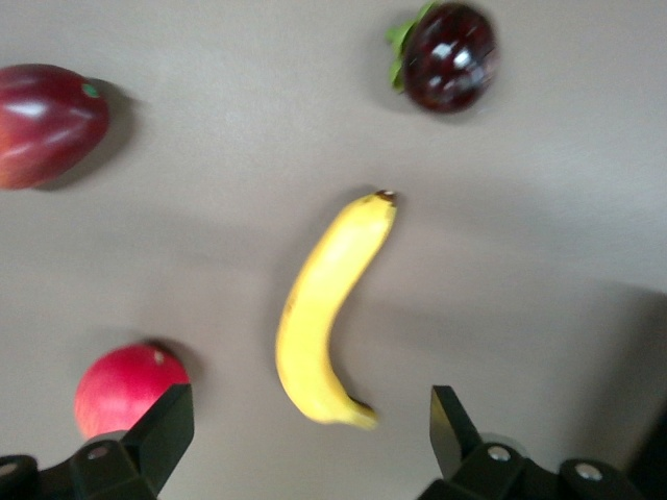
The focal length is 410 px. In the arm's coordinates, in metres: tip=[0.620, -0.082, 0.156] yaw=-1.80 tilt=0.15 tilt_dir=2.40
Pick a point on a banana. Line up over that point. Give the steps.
Banana: pixel (344, 252)
Spot straight below the gripper: (334, 306)
Error right in the picture: about 0.007 m
Error up in the picture: about 0.039 m
Picture right, in the arm's axes = (cos(yaw), sin(yaw)) = (cos(-1.80), sin(-1.80)) = (-0.227, -0.974)
Picture up, in the arm's axes = (-sin(yaw), cos(yaw)) = (0.974, -0.227)
Move = error right * picture right + error up * picture up = 0.007 * (-0.227, -0.974) + 0.039 * (0.974, -0.227) = (0.036, -0.016) m
Goal = tip + move = (0.620, -0.082) + (0.036, -0.016) = (0.656, -0.098) m
Length of the move = sqrt(0.036^2 + (-0.016)^2) = 0.039 m
Lined up to begin with (within 0.02 m)? 0.039 >= 0.02, so no
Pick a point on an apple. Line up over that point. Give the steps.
Apple: pixel (54, 115)
Spot straight below the gripper: (334, 306)
Error right in the picture: about -0.171 m
Error up in the picture: about 0.131 m
Picture right, in the arm's axes = (cos(yaw), sin(yaw)) = (cos(-1.80), sin(-1.80)) = (-0.227, -0.974)
Picture up, in the arm's axes = (-sin(yaw), cos(yaw)) = (0.974, -0.227)
Move = error right * picture right + error up * picture up = -0.171 * (-0.227, -0.974) + 0.131 * (0.974, -0.227) = (0.166, 0.137) m
Goal = tip + move = (0.620, -0.082) + (0.166, 0.137) = (0.786, 0.055) m
Length of the move = sqrt(0.166^2 + 0.137^2) = 0.215 m
Lined up to begin with (within 0.02 m)? 0.215 >= 0.02, so no
